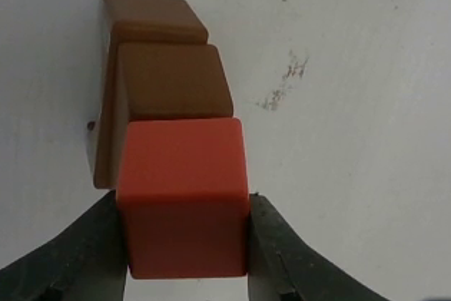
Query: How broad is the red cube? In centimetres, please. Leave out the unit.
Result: 2.9
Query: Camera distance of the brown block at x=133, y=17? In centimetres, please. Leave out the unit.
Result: 16.6
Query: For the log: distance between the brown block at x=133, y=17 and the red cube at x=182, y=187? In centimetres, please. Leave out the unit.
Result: 6.4
